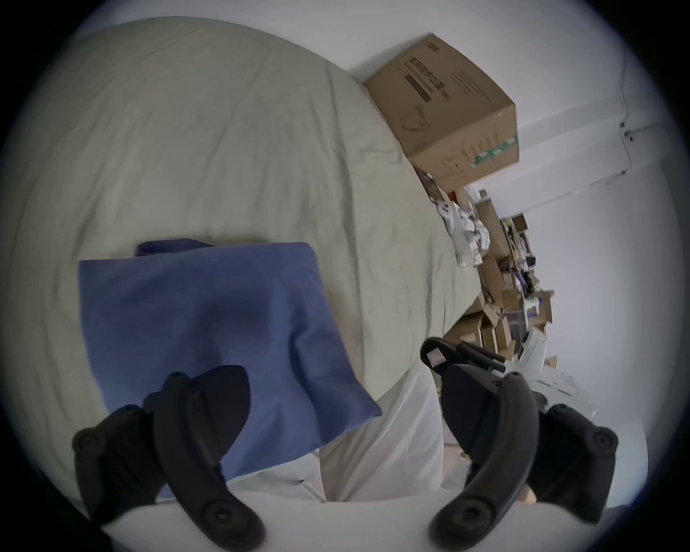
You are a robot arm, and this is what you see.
For this image, is the spot at [364, 375] less than 500 mm away from the camera? Answer yes or no. Yes
What distance is the spot at [510, 203] from the camera at? In mm, please. 2016 mm
I need the actual distance from the spot at [481, 171] to the spot at [417, 359], not the on-screen one. In mm, please. 1012 mm
Tell me if the spot at [417, 359] is beyond 200 mm from the camera. Answer yes or no. Yes
